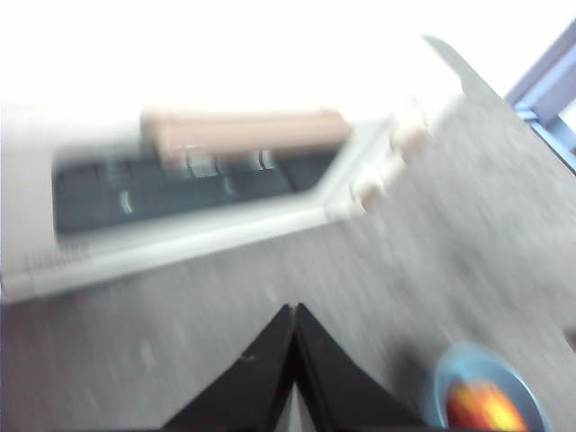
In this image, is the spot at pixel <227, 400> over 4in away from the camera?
no

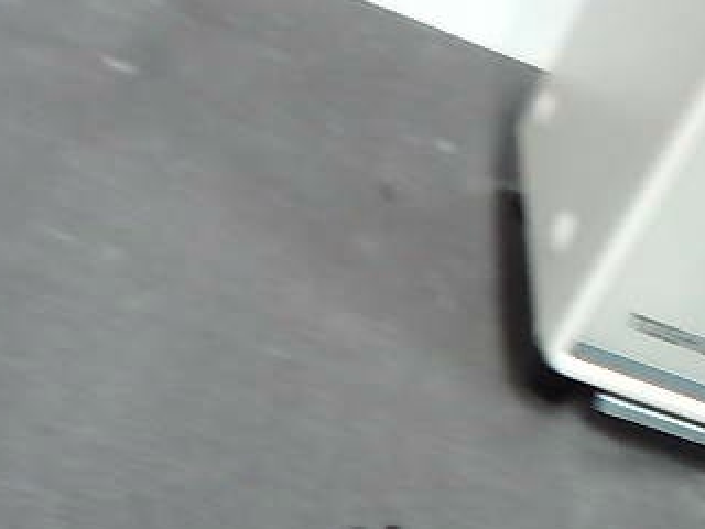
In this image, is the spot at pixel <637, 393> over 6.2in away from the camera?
yes

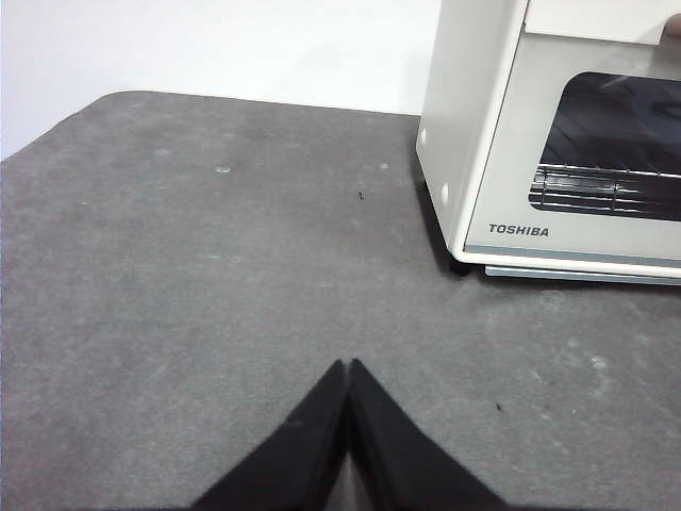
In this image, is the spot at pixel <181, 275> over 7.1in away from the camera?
yes

